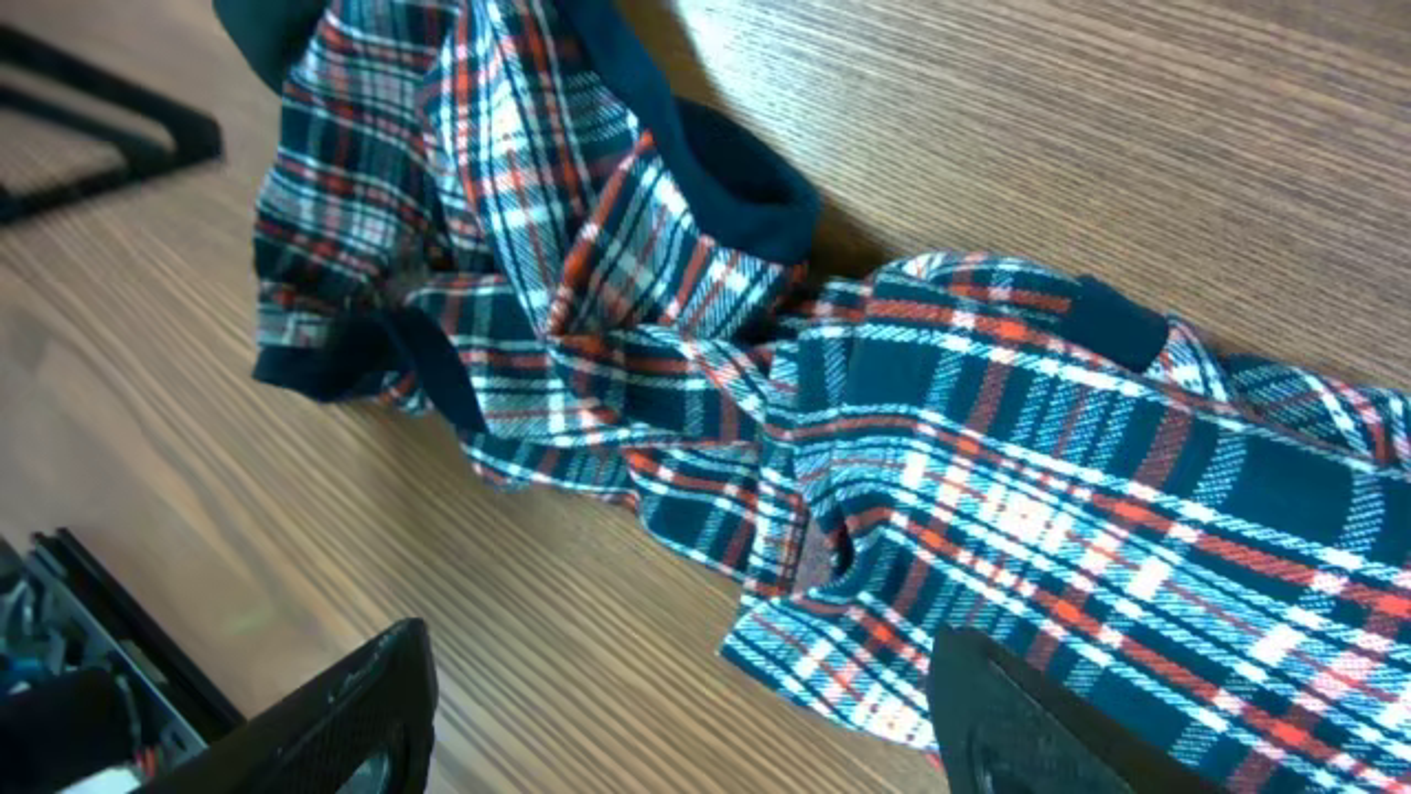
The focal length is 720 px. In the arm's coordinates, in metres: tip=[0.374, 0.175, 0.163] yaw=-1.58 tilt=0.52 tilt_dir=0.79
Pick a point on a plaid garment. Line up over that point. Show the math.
Plaid garment: pixel (810, 462)
Where the gripper would land: (868, 481)
Error right in the picture ≈ -0.019 m
Error up in the picture ≈ 0.004 m
Picture right, in the arm's axes = (cos(yaw), sin(yaw)) = (cos(-1.58), sin(-1.58)) = (-0.009, -1.000)
Picture up, in the arm's axes = (-sin(yaw), cos(yaw)) = (1.000, -0.009)
Move = error right × picture right + error up × picture up = -0.019 × (-0.009, -1.000) + 0.004 × (1.000, -0.009) = (0.004, 0.019) m
Target = tip + move = (0.374, 0.175) + (0.004, 0.019) = (0.378, 0.194) m
Length of the move = √(0.004² + 0.019²) = 0.019 m
Lined up before moving (within 0.02 m)? 0.019 < 0.02, so yes
